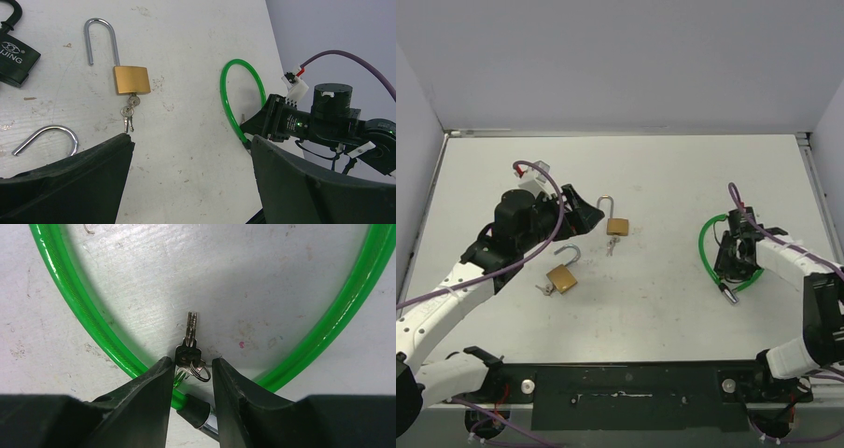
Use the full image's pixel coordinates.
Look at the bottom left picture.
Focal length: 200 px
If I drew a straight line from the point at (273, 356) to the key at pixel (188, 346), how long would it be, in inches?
Best guess: 2.4 inches.
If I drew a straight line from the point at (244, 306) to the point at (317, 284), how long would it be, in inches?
Best guess: 1.7 inches.
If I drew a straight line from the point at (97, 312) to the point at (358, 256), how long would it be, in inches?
Best guess: 6.1 inches.
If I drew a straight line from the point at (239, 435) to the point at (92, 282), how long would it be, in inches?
Best guess: 4.8 inches.
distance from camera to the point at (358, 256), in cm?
I'd say 10.9 centimetres.
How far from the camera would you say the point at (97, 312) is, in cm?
About 12.9 centimetres from the camera.
